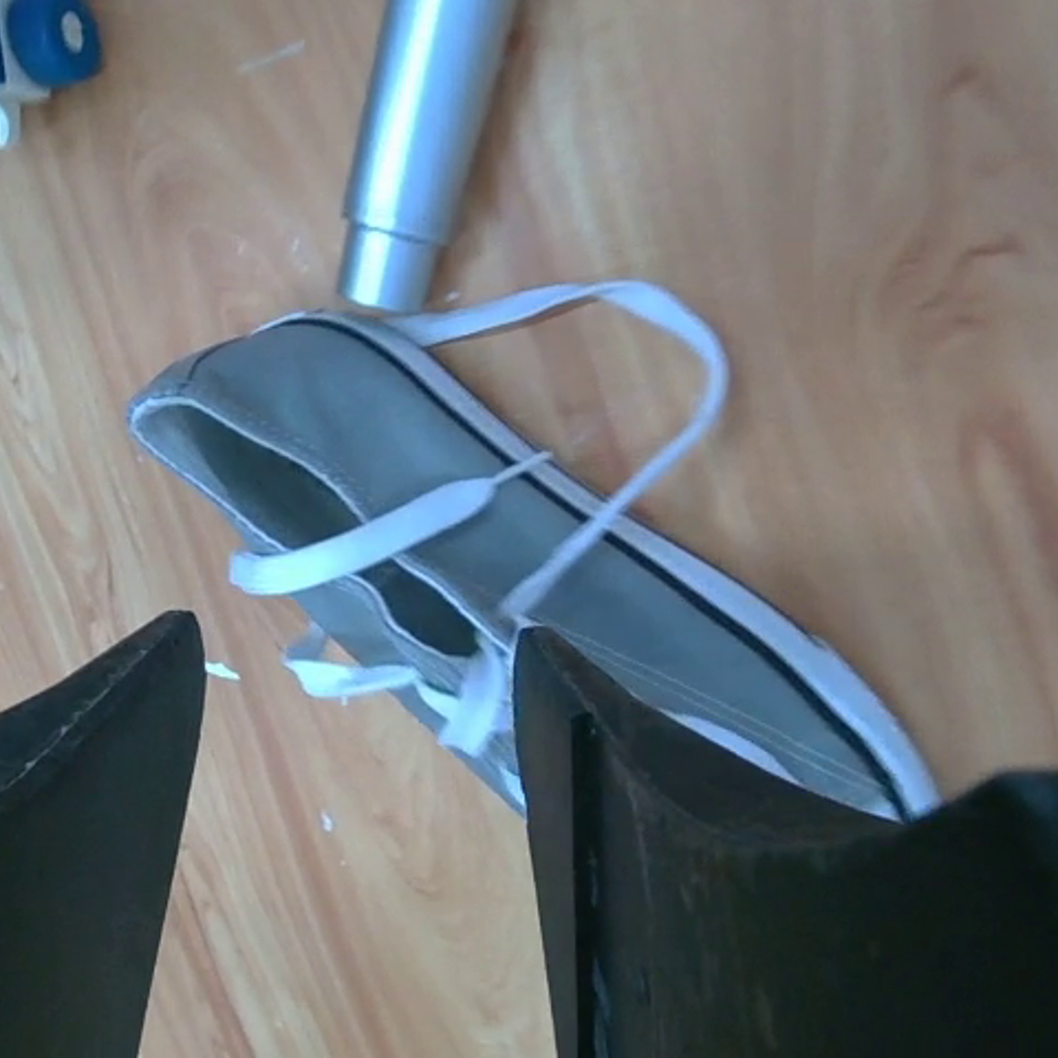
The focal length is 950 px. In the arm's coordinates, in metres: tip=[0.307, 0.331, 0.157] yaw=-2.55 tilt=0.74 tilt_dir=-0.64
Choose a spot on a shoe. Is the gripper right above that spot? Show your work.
Shoe: at (417, 523)
Spot straight below the gripper: (482, 528)
Error right in the picture ≈ -0.015 m
Error up in the picture ≈ 0.001 m
Picture right, in the arm's axes = (cos(yaw), sin(yaw)) = (cos(-2.55), sin(-2.55)) = (-0.830, -0.558)
Picture up, in the arm's axes = (-sin(yaw), cos(yaw)) = (0.558, -0.830)
Move = error right × picture right + error up × picture up = -0.015 × (-0.830, -0.558) + 0.001 × (0.558, -0.830) = (0.013, 0.008) m
Goal = tip + move = (0.307, 0.331) + (0.013, 0.008) = (0.320, 0.339) m
Length of the move = √(0.013² + 0.008²) = 0.015 m
Lined up (within 0.02 m)? 0.015 < 0.02, so yes
